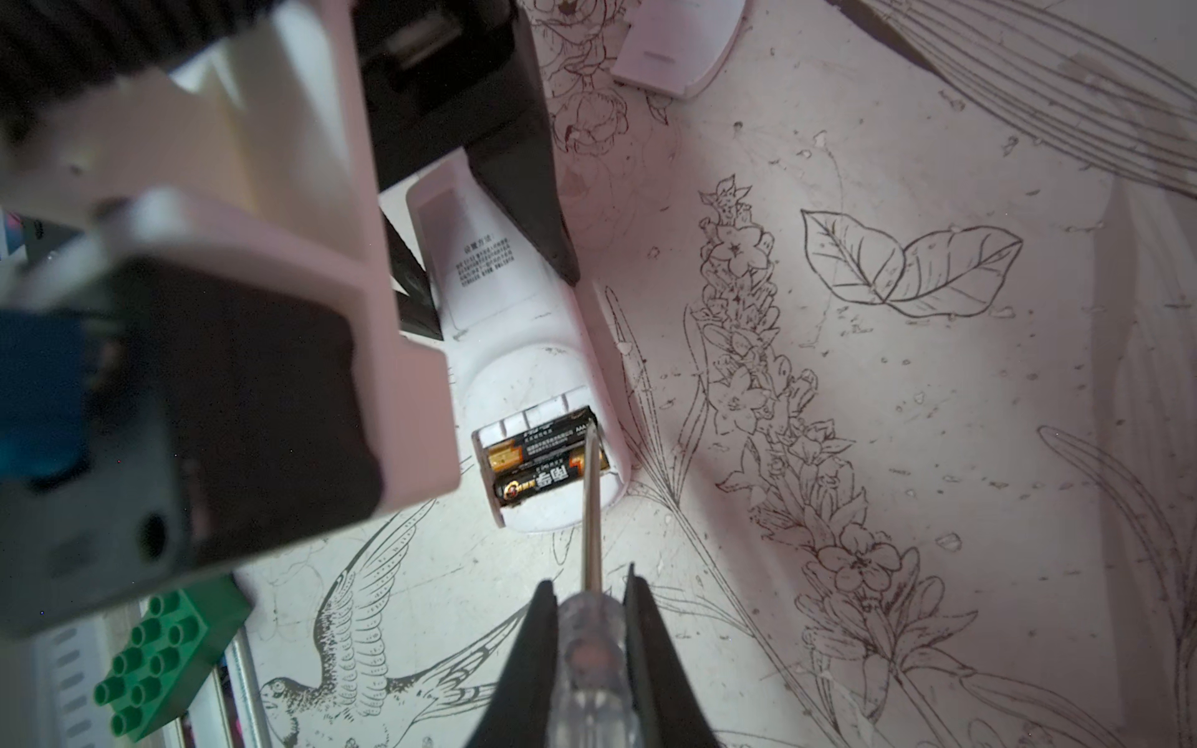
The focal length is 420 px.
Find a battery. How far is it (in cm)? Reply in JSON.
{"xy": [563, 432], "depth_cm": 15.3}
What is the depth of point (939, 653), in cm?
13.2
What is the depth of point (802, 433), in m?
0.147
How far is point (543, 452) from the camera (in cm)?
15.4
